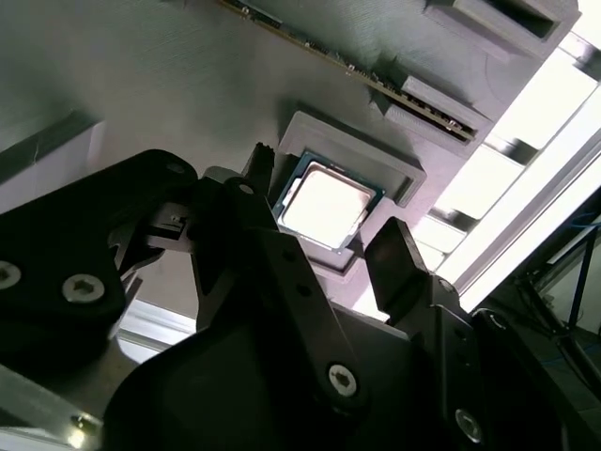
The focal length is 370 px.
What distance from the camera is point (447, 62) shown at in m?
0.14

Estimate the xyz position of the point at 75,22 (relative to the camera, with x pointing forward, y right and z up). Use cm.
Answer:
(13.2, -8.0, 7.2)

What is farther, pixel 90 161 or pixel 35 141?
pixel 90 161

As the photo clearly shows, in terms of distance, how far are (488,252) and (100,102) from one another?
0.19 metres

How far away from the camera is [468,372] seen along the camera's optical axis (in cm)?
8.4

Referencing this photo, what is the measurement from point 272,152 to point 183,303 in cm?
11.0

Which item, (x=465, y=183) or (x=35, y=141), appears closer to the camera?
(x=35, y=141)

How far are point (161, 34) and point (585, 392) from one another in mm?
2182

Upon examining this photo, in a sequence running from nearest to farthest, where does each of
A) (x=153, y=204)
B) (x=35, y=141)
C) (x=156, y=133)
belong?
(x=153, y=204)
(x=35, y=141)
(x=156, y=133)

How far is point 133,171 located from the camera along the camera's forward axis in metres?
0.10

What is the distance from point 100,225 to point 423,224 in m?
0.14

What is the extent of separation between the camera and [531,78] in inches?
5.44

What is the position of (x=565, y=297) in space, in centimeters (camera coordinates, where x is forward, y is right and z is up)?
(114.1, 82.7, -23.2)

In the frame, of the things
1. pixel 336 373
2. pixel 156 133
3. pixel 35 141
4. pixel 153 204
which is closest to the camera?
pixel 336 373

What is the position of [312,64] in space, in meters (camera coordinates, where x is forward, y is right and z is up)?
(0.137, 0.005, 0.059)

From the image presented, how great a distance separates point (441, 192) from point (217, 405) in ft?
0.45

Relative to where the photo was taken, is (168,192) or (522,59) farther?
(522,59)

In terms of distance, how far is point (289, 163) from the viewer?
0.516ft

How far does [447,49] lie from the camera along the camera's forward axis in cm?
13.3

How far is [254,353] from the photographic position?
0.236 ft

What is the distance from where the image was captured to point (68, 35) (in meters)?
0.13

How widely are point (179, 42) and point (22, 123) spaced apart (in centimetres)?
7.8

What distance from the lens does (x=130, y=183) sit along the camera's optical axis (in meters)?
0.10
